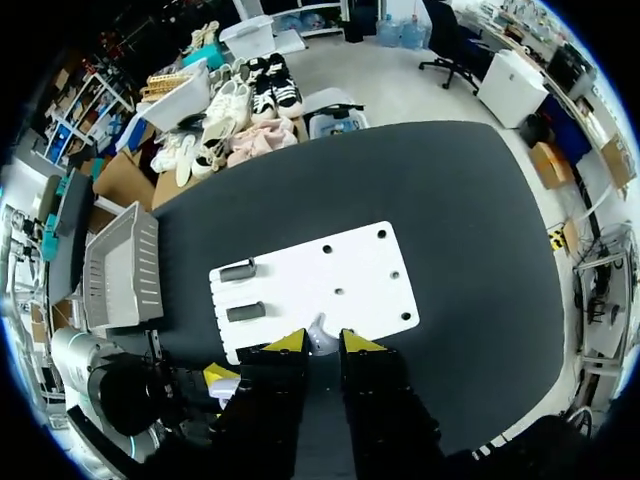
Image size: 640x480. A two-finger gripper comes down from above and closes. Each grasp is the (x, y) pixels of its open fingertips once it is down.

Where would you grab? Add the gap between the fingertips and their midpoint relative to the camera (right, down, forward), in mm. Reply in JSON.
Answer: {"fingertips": [[240, 259], [246, 286]], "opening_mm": 43, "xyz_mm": [-122, 33, 299]}

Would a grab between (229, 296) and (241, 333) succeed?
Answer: Yes

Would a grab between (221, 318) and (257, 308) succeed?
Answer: No

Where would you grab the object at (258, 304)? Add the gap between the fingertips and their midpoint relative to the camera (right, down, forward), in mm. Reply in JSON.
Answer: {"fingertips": [[247, 297], [254, 325]], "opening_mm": 42, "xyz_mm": [-108, 89, 287]}

